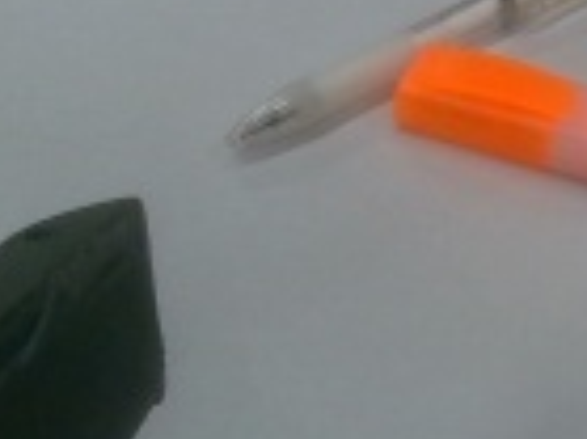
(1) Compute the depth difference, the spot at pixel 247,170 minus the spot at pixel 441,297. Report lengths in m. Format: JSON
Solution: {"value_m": 0.029}
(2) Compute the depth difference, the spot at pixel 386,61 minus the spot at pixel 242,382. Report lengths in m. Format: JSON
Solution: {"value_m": 0.047}
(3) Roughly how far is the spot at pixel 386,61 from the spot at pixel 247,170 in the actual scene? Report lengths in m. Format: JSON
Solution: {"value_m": 0.045}
